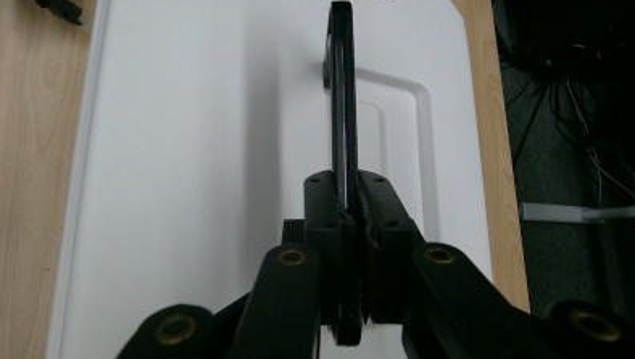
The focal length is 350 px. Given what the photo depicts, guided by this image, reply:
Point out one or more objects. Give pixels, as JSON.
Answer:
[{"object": "thin black handle", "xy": [342, 103]}]

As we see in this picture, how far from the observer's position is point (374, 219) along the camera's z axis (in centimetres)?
8.4

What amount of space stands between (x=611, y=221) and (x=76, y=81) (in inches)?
78.87

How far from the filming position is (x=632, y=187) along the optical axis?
164.7 cm

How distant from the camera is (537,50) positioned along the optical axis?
1.404m

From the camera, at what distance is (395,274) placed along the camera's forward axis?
0.259ft

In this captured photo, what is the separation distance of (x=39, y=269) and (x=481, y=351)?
0.285 metres

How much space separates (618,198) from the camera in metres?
1.594

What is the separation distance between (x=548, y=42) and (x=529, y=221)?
27.63 inches

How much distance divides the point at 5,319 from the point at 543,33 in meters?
1.710

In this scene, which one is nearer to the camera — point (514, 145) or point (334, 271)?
point (334, 271)

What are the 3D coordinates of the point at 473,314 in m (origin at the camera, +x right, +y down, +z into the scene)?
(0.025, 0.022, 0.057)

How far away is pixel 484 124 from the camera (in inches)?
16.92

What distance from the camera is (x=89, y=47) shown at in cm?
26.7

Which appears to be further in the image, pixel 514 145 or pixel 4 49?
pixel 514 145

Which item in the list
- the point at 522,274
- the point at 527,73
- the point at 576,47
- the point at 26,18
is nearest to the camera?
the point at 26,18

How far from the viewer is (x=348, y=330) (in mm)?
87

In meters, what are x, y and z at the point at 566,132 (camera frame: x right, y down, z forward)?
(1.091, -0.205, 1.534)
